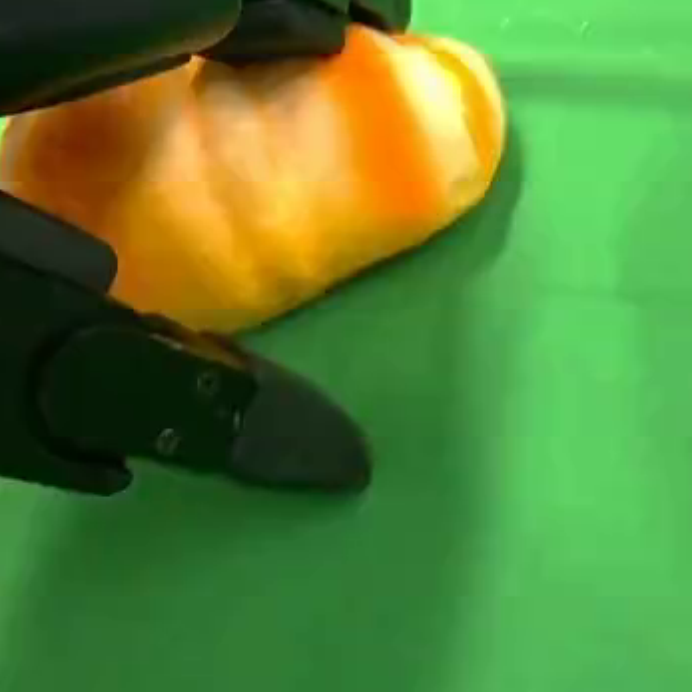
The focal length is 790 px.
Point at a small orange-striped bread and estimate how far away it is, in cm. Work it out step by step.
Position in the image: (286, 186)
Endpoints: (226, 66), (302, 303)
Apparent size = √((302 − 226)² + (303 − 66)²) = 249 px
Physical size ≈ 4.4 cm
Depth = focal length × physical size ÷ apparent size = 790 × 4.4 ÷ 249 = 14.0 cm
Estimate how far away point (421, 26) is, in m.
0.22
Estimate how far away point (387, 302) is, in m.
0.14
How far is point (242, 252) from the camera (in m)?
0.14
